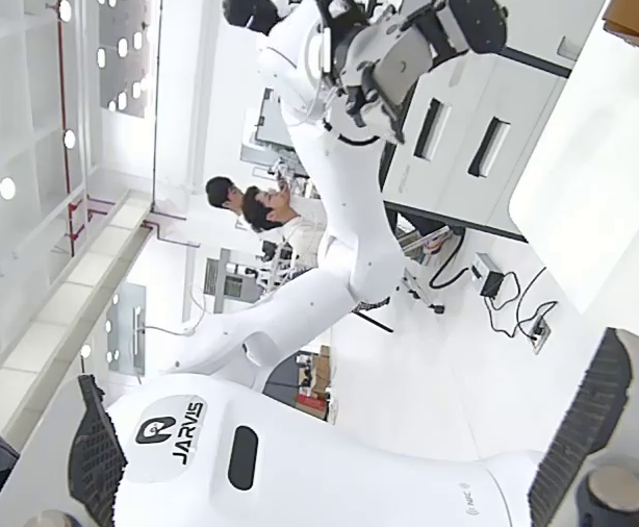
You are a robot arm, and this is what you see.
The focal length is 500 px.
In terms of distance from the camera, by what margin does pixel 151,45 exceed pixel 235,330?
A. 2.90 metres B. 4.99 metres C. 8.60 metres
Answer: B. 4.99 metres
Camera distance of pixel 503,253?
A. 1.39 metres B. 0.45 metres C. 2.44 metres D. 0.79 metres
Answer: C. 2.44 metres
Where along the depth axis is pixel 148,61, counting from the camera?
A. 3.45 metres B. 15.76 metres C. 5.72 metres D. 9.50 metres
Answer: C. 5.72 metres
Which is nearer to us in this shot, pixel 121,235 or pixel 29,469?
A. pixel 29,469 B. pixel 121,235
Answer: A. pixel 29,469
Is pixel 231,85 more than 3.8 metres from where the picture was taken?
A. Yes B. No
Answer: A. Yes
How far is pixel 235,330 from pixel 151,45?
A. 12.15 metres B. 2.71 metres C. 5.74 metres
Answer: C. 5.74 metres
